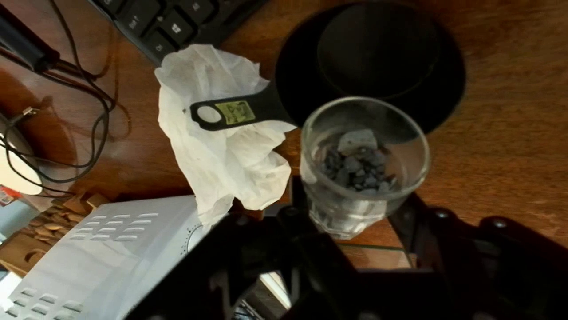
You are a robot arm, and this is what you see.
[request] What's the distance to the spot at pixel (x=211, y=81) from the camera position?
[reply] 0.200 m
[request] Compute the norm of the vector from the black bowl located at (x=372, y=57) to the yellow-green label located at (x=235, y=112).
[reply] 0.085 m
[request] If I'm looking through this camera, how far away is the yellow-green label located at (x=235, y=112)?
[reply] 0.197 m
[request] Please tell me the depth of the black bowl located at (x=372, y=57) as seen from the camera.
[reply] 0.177 m
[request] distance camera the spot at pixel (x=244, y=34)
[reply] 0.201 m
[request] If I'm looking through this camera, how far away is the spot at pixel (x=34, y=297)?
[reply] 0.303 m
